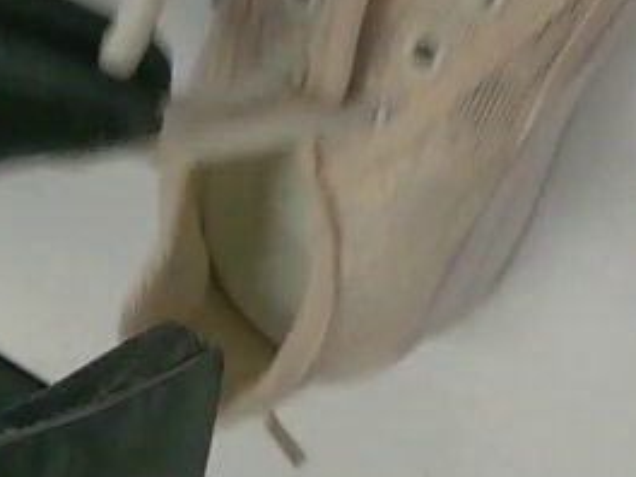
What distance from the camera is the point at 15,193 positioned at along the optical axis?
39.5 centimetres

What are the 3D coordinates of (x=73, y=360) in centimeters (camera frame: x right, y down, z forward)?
(-9.4, 4.8, 42.4)

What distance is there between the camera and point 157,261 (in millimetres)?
236

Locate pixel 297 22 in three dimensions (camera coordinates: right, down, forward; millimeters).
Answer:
(-3, -40, 195)

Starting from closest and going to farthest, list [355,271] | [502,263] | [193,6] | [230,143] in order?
[230,143] → [355,271] → [502,263] → [193,6]

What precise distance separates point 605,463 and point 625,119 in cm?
10.5

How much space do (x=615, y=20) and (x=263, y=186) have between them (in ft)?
0.293

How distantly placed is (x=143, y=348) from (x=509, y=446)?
0.194m

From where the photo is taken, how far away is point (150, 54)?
175 mm

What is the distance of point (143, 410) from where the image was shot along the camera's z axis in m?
0.121

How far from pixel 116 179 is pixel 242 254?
4.73 inches

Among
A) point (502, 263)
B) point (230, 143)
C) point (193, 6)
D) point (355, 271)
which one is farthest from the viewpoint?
point (193, 6)

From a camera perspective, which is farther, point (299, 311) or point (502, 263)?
point (502, 263)

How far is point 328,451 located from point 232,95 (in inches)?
7.16

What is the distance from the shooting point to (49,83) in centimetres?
16.5

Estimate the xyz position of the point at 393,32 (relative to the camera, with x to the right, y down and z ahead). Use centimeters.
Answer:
(1.4, -3.8, 19.0)

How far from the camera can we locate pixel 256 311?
10.08 inches

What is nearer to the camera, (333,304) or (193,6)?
(333,304)

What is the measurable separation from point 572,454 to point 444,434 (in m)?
0.043

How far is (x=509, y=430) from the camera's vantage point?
0.993 ft

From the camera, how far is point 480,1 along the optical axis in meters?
0.181

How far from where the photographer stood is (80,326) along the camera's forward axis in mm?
410

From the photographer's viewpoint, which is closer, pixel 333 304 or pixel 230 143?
pixel 230 143
